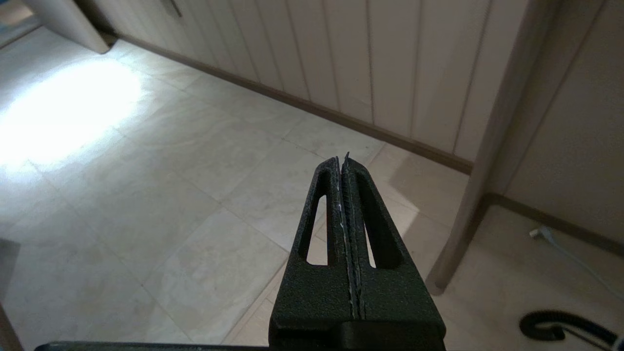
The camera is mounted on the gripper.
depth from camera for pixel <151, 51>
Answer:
about 180.4 centimeters
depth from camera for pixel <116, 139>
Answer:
about 137.1 centimeters
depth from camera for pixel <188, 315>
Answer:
about 87.4 centimeters
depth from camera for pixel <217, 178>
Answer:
about 114.8 centimeters
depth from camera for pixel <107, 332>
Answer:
about 88.3 centimeters
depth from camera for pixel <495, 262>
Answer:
about 76.8 centimeters
